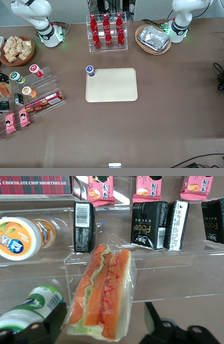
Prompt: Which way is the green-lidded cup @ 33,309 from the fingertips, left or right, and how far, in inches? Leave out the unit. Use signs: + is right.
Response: -3.2

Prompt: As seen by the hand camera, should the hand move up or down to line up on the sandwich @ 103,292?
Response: up

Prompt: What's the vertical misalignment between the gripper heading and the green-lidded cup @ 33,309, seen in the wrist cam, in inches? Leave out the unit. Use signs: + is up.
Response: -0.2

